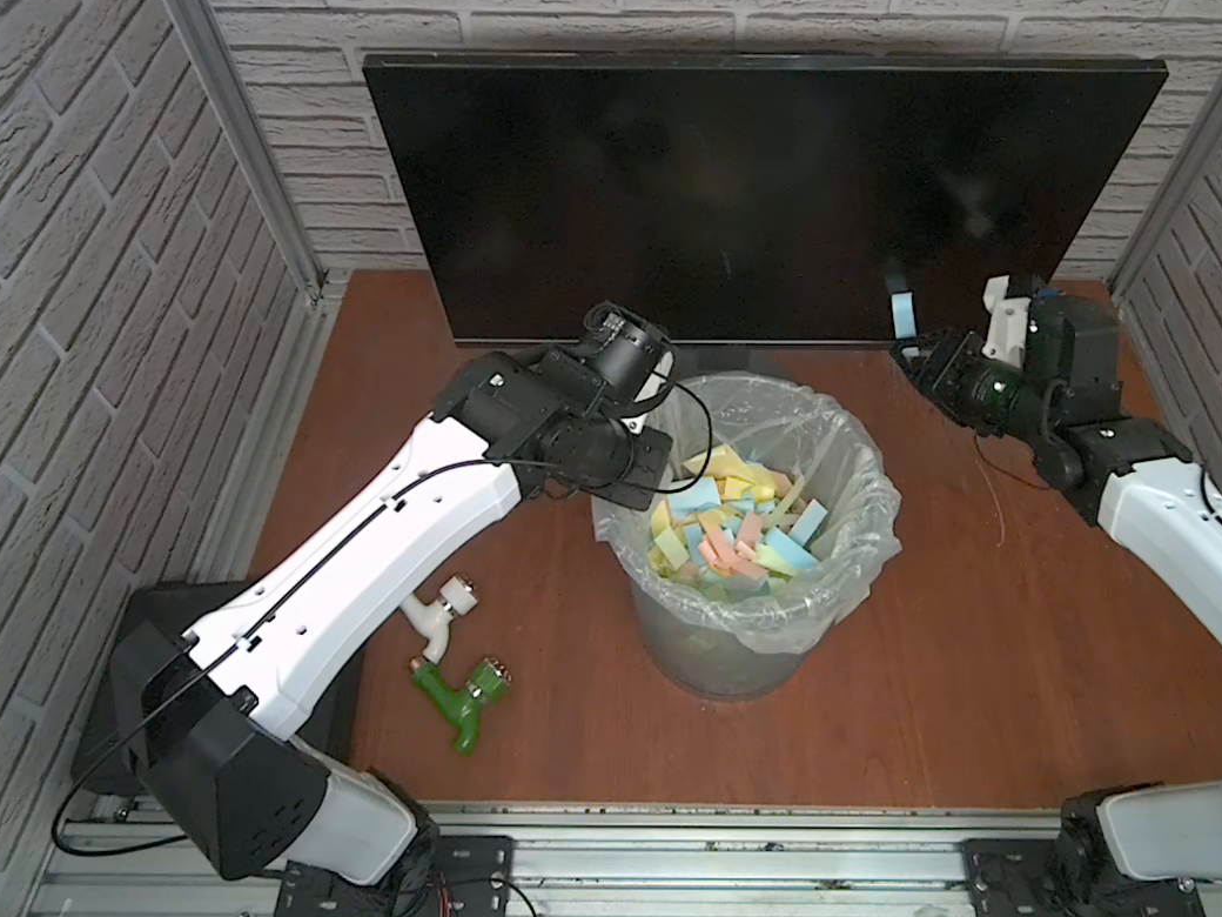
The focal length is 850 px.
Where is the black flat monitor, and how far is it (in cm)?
(751, 199), 97.7 cm
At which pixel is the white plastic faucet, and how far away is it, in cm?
(429, 620), 89.6 cm
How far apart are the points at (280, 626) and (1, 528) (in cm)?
43.8
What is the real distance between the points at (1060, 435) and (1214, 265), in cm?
60.6
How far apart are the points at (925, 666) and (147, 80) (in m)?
1.010
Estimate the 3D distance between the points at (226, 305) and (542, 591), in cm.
53.2
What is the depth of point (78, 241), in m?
0.775
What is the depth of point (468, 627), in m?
0.901
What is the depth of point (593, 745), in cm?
83.4
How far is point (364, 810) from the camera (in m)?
0.578
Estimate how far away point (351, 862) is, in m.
0.598
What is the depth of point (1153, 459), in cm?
59.0
